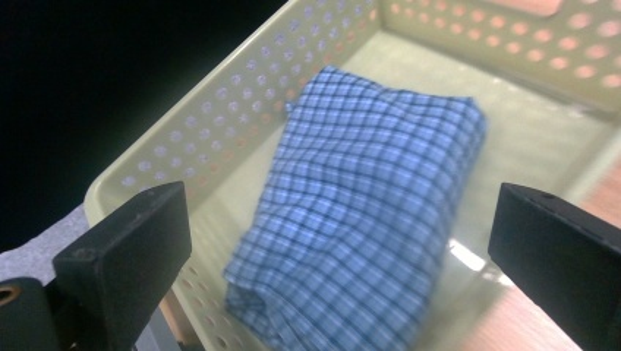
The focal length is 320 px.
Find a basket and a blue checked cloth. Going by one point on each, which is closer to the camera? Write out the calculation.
Basket: pixel (535, 63), depth: about 21.4 cm
Blue checked cloth: pixel (333, 269), depth: about 18.0 cm
Compare the depths: 18.0 < 21.4
Closer: blue checked cloth
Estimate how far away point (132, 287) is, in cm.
6.4
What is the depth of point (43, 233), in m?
1.04
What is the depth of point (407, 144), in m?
0.18
